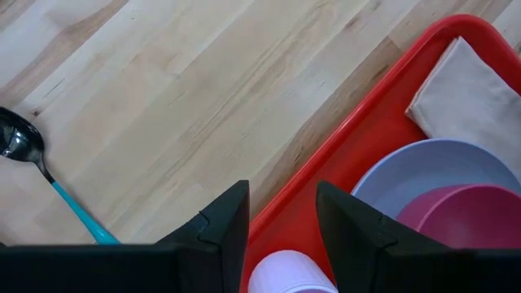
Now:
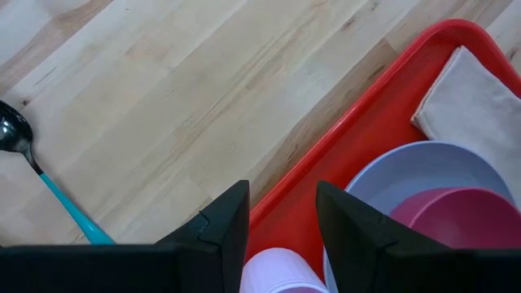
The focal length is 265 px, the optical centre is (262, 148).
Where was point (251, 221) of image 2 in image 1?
[259, 223]
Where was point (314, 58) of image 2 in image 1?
[318, 59]
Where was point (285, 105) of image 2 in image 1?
[290, 107]
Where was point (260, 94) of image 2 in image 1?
[264, 97]
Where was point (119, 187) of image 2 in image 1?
[128, 194]
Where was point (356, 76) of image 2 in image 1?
[361, 76]
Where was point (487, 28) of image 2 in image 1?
[493, 23]
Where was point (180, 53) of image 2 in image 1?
[184, 59]
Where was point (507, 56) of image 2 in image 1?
[515, 49]
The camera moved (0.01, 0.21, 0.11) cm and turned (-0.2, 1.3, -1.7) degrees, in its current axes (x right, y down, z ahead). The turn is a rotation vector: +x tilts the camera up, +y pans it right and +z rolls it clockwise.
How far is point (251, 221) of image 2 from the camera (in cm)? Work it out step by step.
In image 1: (259, 223)
Lens distortion: small
Without the rotation = (259, 223) rotated by (0.2, -1.3, 1.7) degrees = (251, 222)
Disparity in y = 222 − 221 = 1 px, too small to triangulate
Depth by eye ≈ 28.4 cm
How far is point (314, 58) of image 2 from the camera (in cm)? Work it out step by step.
In image 1: (318, 59)
Lens distortion: small
Without the rotation = (318, 59) rotated by (0.2, -1.3, 1.7) degrees = (314, 60)
Disparity in y = 60 − 58 = 2 px, too small to triangulate
Depth by eye ≈ 30.2 cm
